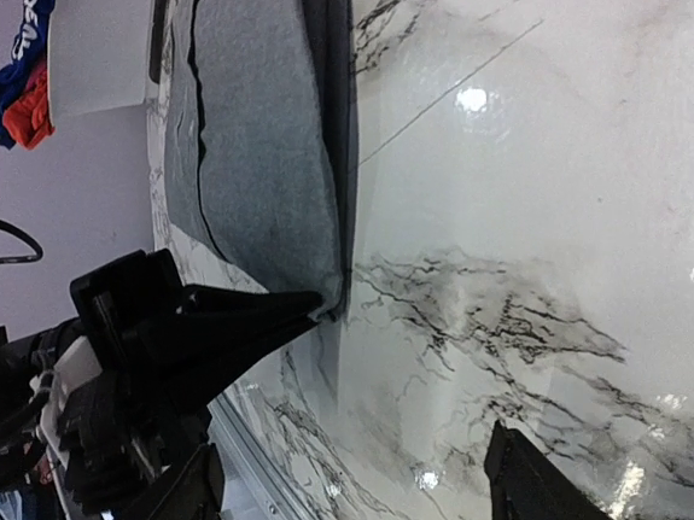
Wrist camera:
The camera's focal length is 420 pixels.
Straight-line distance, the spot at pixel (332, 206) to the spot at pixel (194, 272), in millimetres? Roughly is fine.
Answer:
338
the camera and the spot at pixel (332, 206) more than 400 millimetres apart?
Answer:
No.
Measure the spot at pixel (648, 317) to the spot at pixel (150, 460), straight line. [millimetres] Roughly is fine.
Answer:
154
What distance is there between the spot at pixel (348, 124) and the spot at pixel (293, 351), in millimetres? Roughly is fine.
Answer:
143
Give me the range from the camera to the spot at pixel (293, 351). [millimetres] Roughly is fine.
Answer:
249
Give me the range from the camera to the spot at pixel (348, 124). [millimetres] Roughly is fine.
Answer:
167
